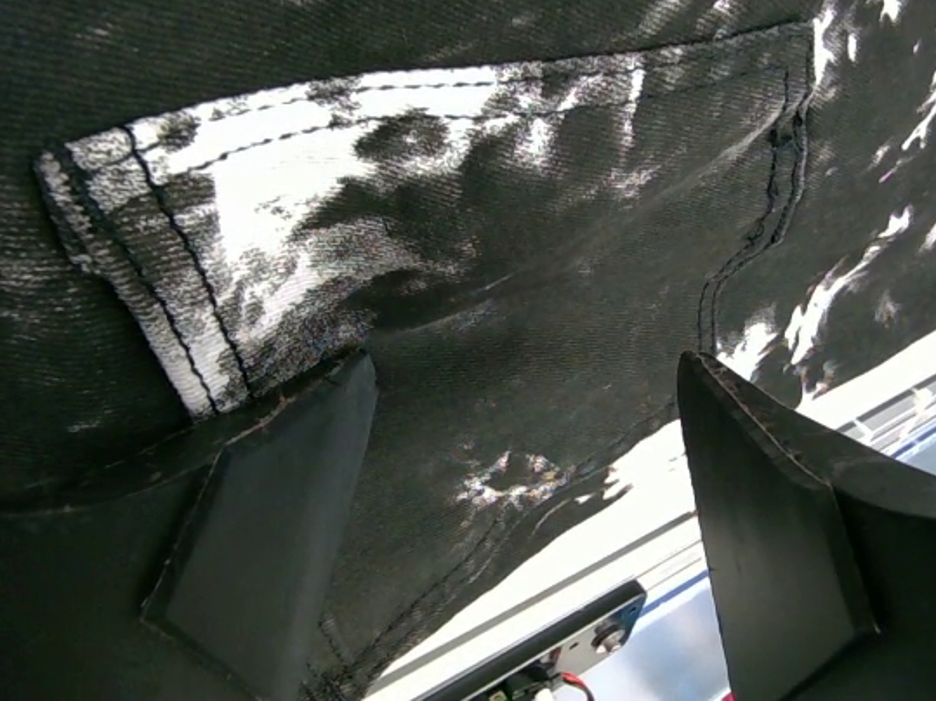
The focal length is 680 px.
- To drag the stitched back pocket away from the centre of the photo, which way should it be pulled, left or right?
A. left
B. right
- A
- To slide the stitched back pocket away from the centre of the photo, which side of it should you push on, left or right?
A. right
B. left
- A
